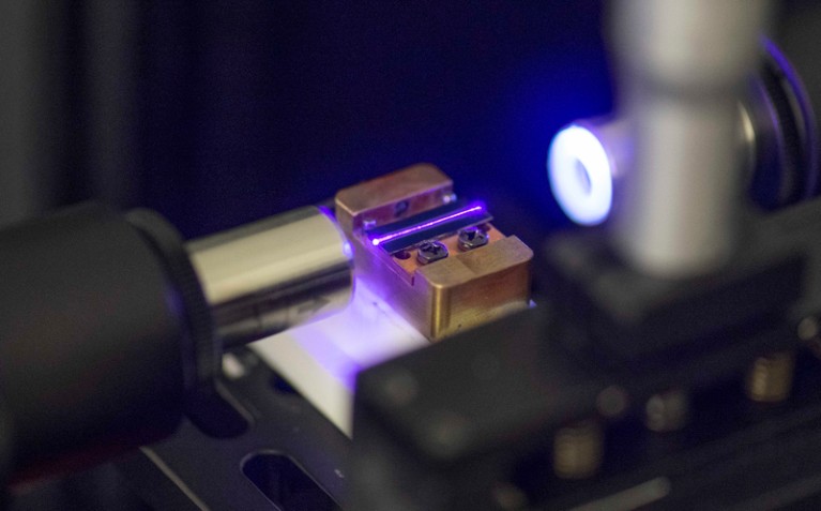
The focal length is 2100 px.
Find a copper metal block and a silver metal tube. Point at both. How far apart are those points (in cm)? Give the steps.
Copper metal block: pixel (439, 280), depth ≈ 36.5 cm
Silver metal tube: pixel (273, 273), depth ≈ 35.1 cm
Offset across the image ≈ 2.8 cm
Depth offset = 36.5 − 35.1 = 1.4 cm
Distance = √(offset across the image² + depth offset²) = √(2.8² + 1.4²) = 3.1 cm
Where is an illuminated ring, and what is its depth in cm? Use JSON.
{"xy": [580, 175], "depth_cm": 35.8}
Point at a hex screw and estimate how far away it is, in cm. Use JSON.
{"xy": [578, 450], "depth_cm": 31.2}
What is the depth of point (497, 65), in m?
0.46
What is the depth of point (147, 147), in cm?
43.6
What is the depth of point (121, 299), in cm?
32.6
